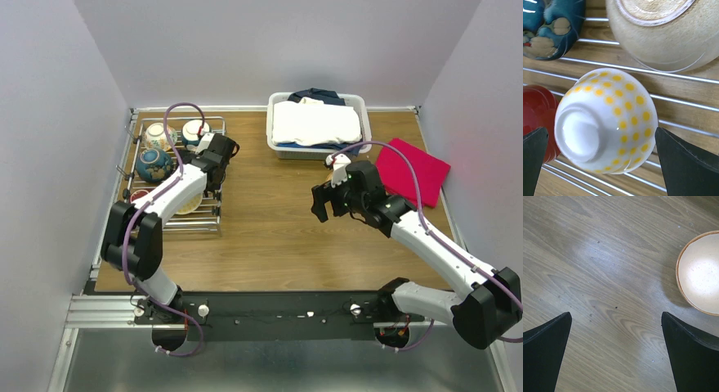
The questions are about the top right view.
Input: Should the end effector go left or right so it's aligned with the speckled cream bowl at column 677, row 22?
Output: Right
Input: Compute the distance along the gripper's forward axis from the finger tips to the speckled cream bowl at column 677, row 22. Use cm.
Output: 3.6 centimeters
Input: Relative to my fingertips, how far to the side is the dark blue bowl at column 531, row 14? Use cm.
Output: Left by 6.9 centimeters
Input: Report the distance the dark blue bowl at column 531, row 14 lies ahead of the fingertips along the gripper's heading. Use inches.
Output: 4.2 inches
